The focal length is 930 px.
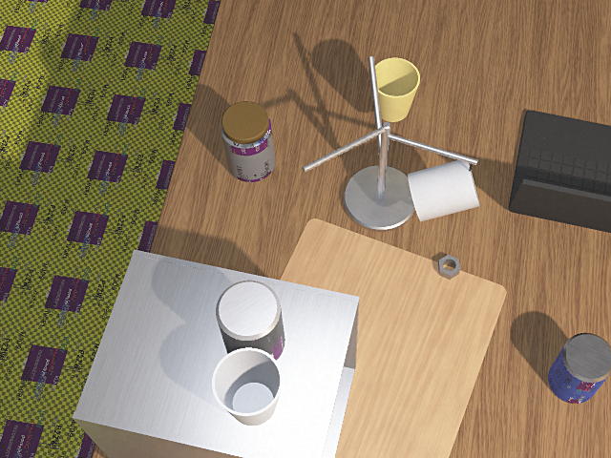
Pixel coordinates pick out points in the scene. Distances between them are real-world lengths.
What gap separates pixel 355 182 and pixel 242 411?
0.552 m

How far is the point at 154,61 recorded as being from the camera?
8.062 feet

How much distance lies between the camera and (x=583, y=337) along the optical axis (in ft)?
4.297

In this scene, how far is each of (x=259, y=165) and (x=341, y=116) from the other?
19.6 centimetres

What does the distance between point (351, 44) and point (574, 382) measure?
744mm

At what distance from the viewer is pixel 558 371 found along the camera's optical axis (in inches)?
52.28

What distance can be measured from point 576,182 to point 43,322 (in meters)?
1.234

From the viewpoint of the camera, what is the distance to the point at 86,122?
7.791ft

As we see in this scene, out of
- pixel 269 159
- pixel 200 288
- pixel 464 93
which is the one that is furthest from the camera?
pixel 464 93

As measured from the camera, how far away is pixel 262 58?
169.0cm

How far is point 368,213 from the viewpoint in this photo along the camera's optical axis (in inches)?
59.90

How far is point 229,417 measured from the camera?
3.647ft

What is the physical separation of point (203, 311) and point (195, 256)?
34.5cm

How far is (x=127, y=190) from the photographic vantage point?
2.279 meters

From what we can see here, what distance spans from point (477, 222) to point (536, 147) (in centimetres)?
17.6

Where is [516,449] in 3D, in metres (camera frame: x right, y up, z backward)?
(0.308, -0.323, -1.349)

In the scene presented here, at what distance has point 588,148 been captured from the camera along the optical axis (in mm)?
1568

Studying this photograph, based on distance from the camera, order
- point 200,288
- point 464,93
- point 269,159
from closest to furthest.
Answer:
point 200,288, point 269,159, point 464,93

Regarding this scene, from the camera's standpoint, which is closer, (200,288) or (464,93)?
(200,288)

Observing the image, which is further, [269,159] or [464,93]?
[464,93]

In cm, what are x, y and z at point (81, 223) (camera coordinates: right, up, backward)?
(-53.5, 1.3, -224.1)

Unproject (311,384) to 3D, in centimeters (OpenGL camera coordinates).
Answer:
(0.8, -18.8, -112.7)
